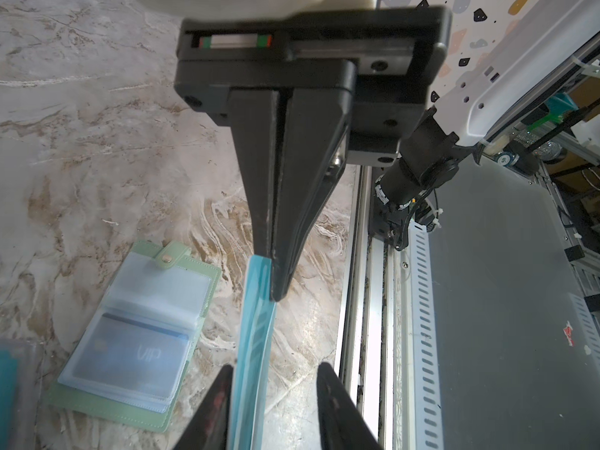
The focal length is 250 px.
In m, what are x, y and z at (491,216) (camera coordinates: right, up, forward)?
(0.407, 0.014, 0.595)

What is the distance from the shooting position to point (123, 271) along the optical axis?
0.829 feet

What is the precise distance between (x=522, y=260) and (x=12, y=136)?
0.86 meters

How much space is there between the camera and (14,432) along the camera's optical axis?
173 mm

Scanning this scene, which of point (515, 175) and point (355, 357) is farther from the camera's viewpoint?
point (515, 175)

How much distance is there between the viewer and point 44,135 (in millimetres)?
298

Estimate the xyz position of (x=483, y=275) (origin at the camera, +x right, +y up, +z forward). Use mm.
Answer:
(325, -86, 488)

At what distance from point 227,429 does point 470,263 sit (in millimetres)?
529

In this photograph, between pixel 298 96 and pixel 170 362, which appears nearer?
pixel 298 96

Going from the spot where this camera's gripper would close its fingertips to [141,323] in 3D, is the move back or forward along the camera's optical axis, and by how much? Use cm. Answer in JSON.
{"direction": "forward", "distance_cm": 14.3}

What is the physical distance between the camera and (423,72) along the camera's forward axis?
3.88 inches

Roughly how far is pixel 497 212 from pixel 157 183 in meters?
0.69

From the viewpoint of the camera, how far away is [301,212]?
10.0cm

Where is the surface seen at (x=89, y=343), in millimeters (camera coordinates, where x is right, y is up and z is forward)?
(-195, -102, 211)

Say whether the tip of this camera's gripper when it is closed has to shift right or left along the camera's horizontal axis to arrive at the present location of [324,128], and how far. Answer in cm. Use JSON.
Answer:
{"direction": "right", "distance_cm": 1.8}

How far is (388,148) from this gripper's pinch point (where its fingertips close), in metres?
0.11

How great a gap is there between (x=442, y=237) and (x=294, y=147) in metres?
0.48

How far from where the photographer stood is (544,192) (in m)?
0.75

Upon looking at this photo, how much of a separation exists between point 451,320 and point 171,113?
1.748 ft

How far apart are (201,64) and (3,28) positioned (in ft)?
1.74

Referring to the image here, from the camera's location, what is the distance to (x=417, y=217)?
494 mm

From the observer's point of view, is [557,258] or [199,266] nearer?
[199,266]

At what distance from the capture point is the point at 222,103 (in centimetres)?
10.8

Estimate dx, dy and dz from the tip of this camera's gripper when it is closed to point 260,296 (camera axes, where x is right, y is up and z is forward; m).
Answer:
(-0.007, 0.027, 0.012)

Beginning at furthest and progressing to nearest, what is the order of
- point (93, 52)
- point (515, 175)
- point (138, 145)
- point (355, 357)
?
point (515, 175), point (93, 52), point (138, 145), point (355, 357)

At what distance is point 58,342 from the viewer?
8.32 inches

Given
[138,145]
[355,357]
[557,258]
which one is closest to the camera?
[355,357]
